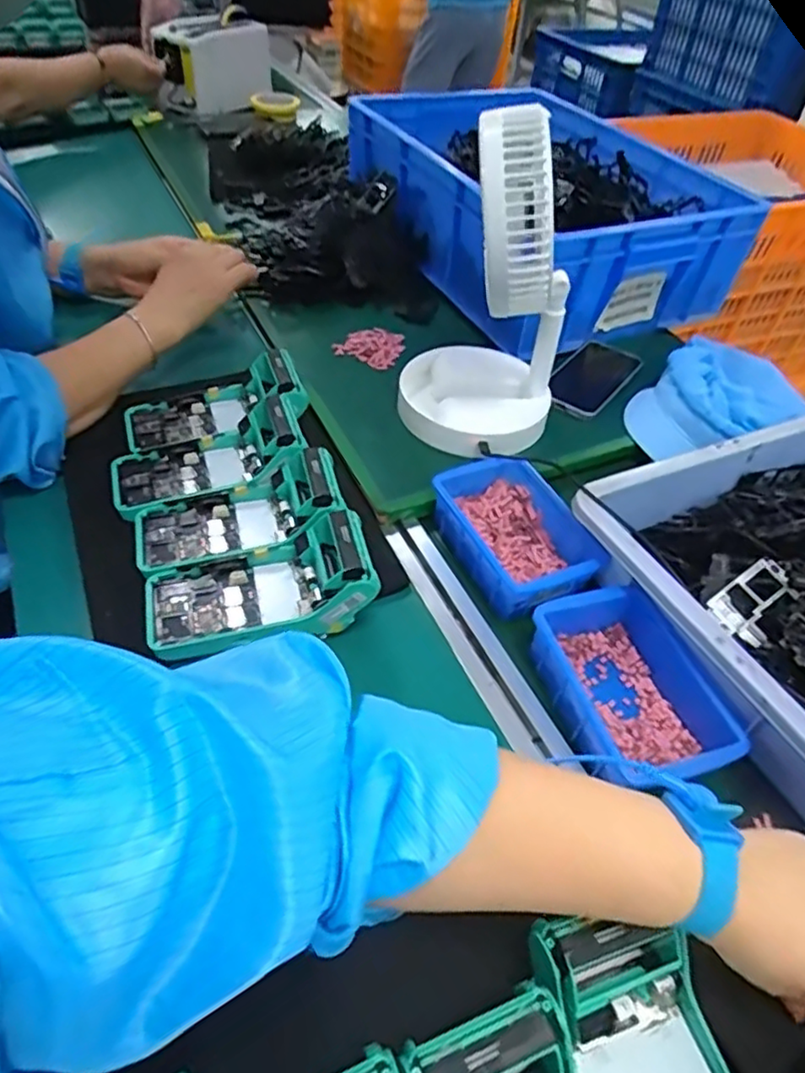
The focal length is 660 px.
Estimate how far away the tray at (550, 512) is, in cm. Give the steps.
Edge pixels: (468, 463), (559, 597)
True size ≈ 14.5 cm
Size in pixels = √((559 − 468)² + (597 − 463)²) = 162 px
Depth = focal length × true size ÷ size in pixels = 660 × 14.5 ÷ 162 = 59.1 cm
